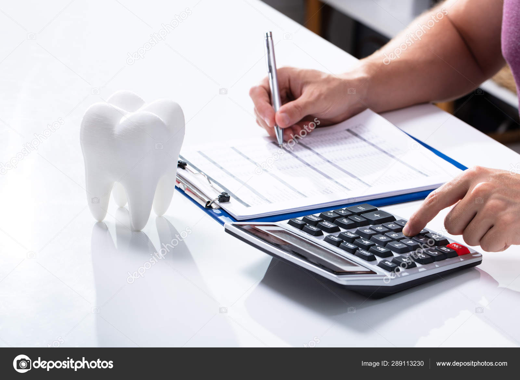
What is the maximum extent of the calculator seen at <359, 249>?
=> The actual length of the calculator seen at <359, 249> is close to 202 mm.
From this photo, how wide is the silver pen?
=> The silver pen measures 9 mm across.
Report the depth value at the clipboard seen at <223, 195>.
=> Seen from the camera, the clipboard seen at <223, 195> lies at a depth of 794 mm.
